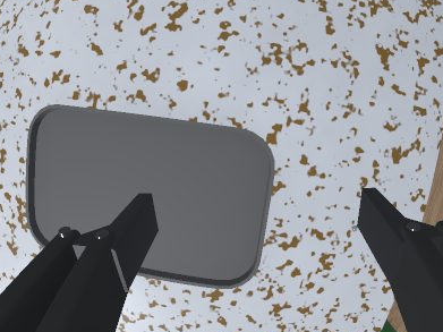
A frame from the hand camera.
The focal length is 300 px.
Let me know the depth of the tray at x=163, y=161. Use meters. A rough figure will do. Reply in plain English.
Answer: The tray at x=163, y=161 lies at roughly 0.24 meters from the camera.
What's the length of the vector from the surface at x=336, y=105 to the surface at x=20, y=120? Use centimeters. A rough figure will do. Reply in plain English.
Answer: A straight line from the surface at x=336, y=105 to the surface at x=20, y=120 would be 29 centimeters long.
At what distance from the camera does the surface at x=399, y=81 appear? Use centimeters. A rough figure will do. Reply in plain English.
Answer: The surface at x=399, y=81 appears at a camera distance of 22 centimeters.
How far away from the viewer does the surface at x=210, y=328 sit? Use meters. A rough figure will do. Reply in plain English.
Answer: The camera sees the surface at x=210, y=328 at a depth of 0.26 meters.
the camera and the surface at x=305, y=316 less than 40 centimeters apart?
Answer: yes
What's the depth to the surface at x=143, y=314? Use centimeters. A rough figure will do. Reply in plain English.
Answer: The surface at x=143, y=314 has a depth from the camera of 26 centimeters.
